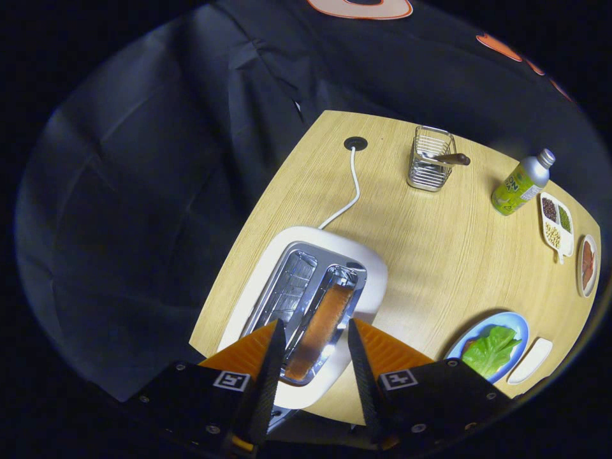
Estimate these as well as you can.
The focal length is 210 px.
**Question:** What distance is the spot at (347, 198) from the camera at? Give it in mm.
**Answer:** 405

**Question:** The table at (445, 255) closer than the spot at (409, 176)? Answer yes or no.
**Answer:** yes

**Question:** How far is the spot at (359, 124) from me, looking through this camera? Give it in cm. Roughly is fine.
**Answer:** 50

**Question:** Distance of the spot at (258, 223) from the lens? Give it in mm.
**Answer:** 438

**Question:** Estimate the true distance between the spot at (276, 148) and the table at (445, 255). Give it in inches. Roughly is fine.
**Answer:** 31

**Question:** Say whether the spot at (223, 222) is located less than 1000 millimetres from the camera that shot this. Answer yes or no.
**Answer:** yes

